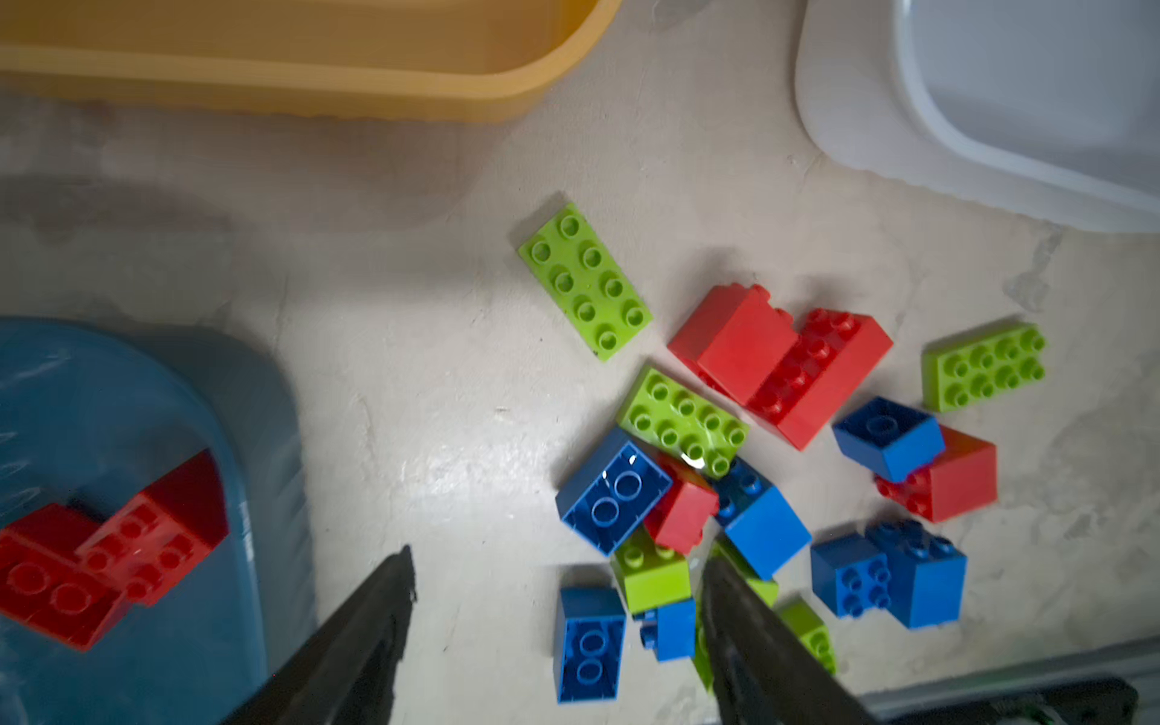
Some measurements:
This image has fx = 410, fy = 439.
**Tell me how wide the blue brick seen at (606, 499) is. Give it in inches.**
1.9

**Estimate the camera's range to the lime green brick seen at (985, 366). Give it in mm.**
226

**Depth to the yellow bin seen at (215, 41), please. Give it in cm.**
15.6

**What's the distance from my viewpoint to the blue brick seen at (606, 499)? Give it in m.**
0.194

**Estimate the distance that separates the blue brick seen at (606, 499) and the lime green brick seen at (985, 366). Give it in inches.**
8.9

